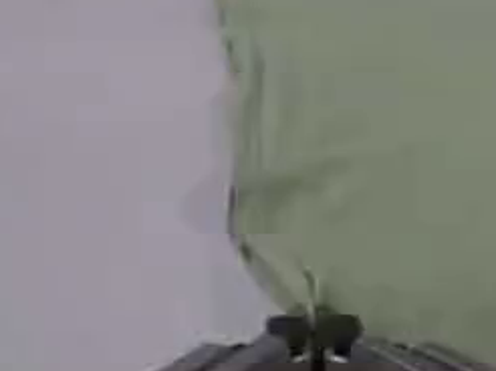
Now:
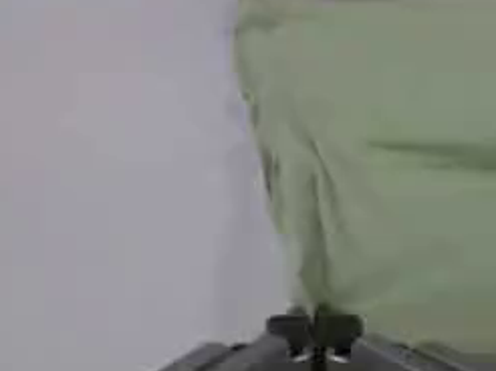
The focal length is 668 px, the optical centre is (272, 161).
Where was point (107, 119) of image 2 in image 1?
[113, 81]
